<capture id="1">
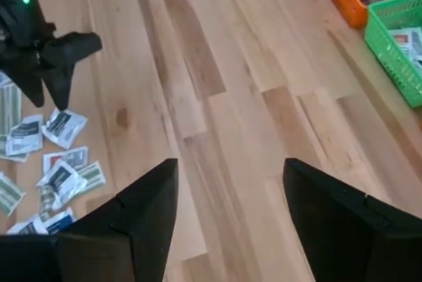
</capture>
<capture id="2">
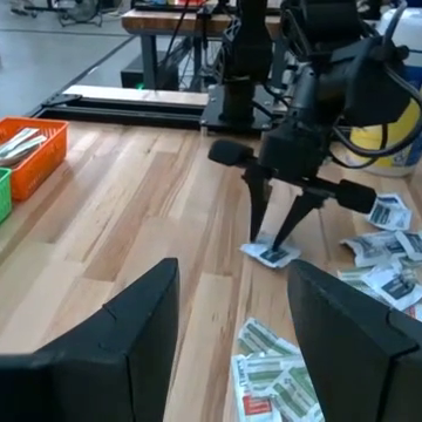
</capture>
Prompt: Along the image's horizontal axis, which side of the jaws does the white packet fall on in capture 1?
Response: left

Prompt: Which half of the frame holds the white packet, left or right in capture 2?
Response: right

